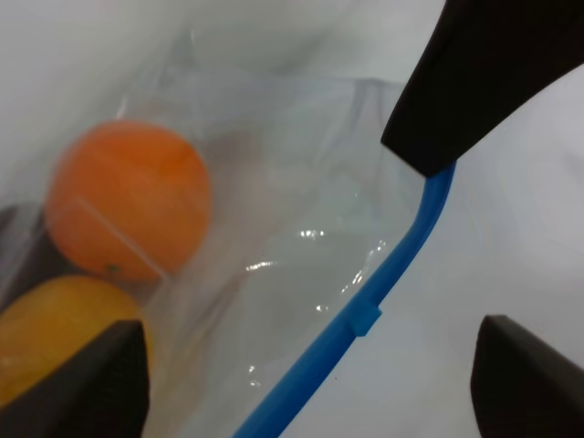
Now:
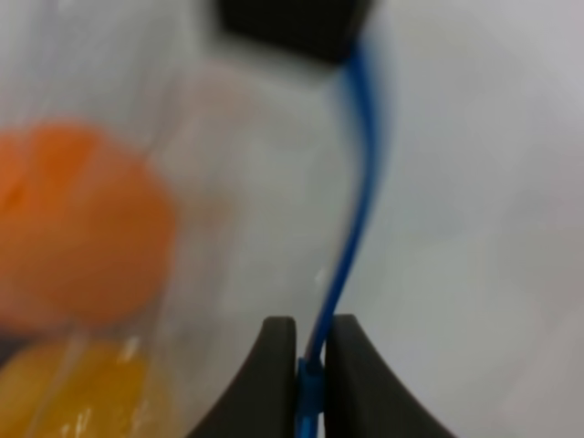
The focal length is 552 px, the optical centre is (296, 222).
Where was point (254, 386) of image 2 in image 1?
on the gripper
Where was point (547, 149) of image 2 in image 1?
[425, 259]
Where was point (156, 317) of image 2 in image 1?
[108, 282]
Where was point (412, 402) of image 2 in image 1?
on the gripper
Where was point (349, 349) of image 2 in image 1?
on the gripper
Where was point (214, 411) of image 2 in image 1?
on the gripper
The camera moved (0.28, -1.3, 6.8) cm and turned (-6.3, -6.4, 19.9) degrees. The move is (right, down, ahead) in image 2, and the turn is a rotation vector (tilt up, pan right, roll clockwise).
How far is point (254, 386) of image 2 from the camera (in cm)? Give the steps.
In image 1: it moves with the camera, so can't triangulate
Depth ≈ 9.1 cm
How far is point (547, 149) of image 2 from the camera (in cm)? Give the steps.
In image 1: (425, 259)
Lens distortion: small
Corrected for the turn = (425, 259) rotated by (6.3, 6.4, -19.9) degrees = (486, 141)
Shift in x = 486 - 547 = -61 px
Pixels from centre = 486 - 296 = 190 px
Depth = (focal length · move right - pixels from centre · move ahead) / shift = (552 · 0.28 - 190 · 6.8) / (-61) = (154.56 - 1292) / (-61) = -1137.44 / (-61) = 18.6 cm
